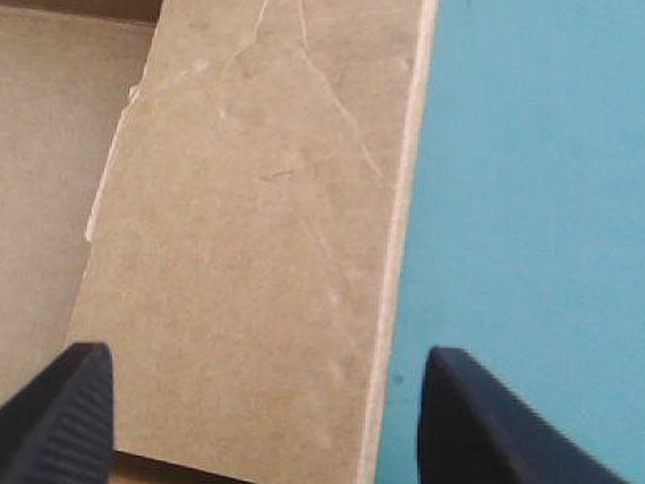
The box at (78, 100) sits 0.249 m from the gripper's fingertips.
